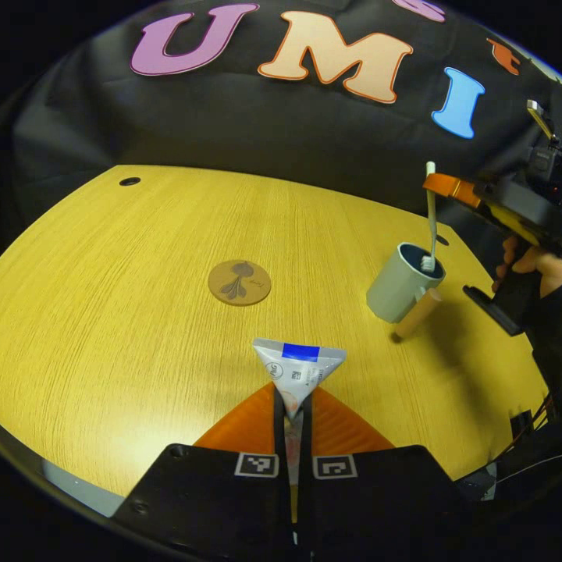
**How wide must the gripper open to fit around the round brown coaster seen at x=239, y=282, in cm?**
7.9

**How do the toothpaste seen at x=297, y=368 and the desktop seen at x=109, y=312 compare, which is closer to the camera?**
toothpaste

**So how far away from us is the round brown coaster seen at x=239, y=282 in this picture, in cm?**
30.2

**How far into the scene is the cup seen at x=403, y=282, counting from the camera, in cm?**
27.4

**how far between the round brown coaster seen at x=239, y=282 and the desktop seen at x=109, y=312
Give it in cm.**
16.6

